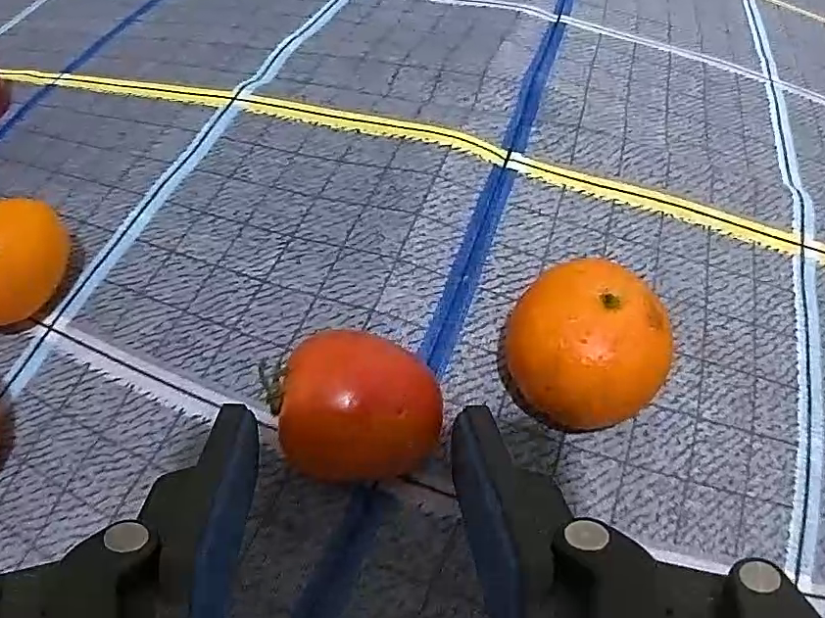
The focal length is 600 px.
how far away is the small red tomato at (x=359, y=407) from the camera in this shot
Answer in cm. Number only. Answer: 10.6
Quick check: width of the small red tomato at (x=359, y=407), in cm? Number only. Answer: 3.1
